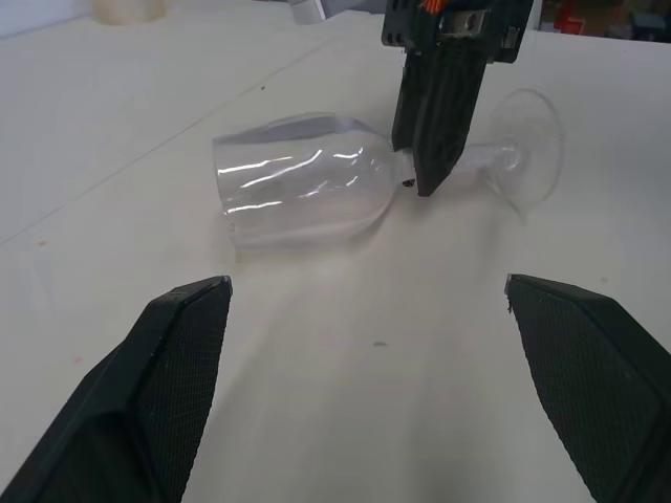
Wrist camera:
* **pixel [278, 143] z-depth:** 20.9 cm.
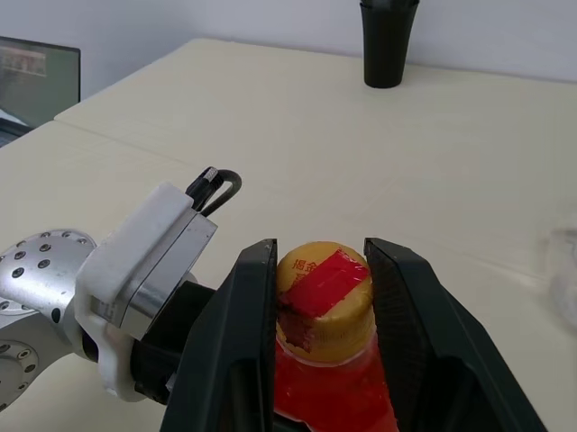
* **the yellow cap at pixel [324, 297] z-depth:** 8.7 cm.
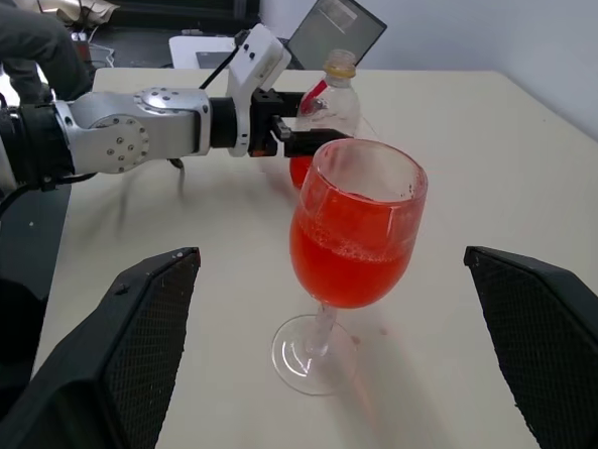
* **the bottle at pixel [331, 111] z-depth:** 39.1 cm.
